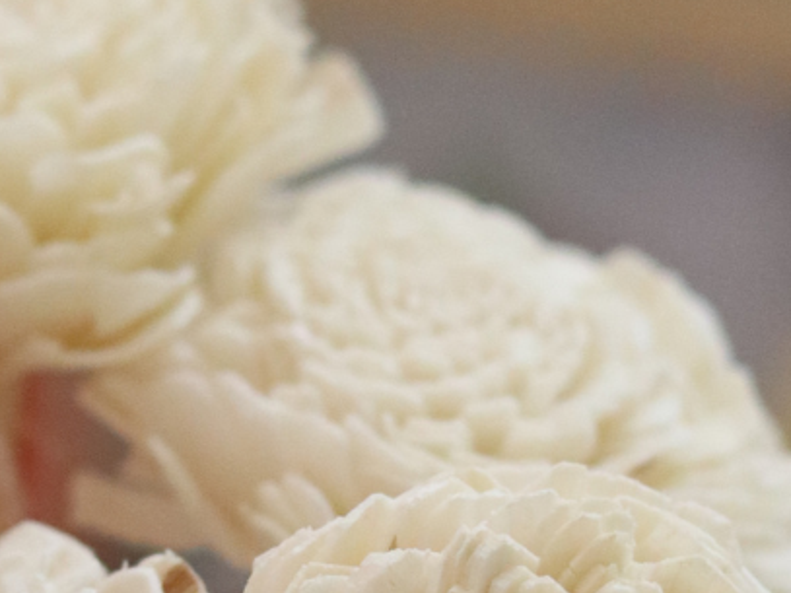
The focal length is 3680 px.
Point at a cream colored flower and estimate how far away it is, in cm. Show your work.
Location: (436, 383)
Opposite edges: (88, 383), (762, 405)
Apparent span = sqrt((762 - 88)^2 + (405 - 383)^2) = 674 px
Physical span ≈ 5.8 cm
Depth = focal length * physical span / apparent span = 3680 * 5.8 / 674 = 31.7 cm
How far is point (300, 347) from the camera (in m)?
0.314
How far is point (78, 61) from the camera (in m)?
0.319
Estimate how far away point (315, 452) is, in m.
0.306
